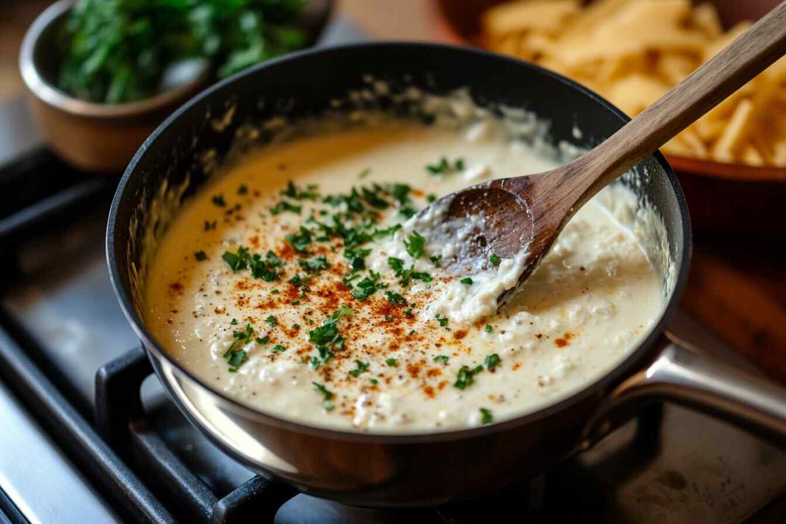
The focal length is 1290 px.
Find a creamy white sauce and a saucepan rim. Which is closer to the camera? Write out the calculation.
Creamy white sauce: at (379, 331), depth ≈ 53.1 cm
Saucepan rim: at (397, 437), depth ≈ 42.9 cm
Compare the depths: 42.9 < 53.1
Closer to the camera: saucepan rim
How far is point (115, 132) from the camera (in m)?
0.672
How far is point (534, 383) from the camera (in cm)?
50.7
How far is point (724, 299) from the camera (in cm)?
64.3
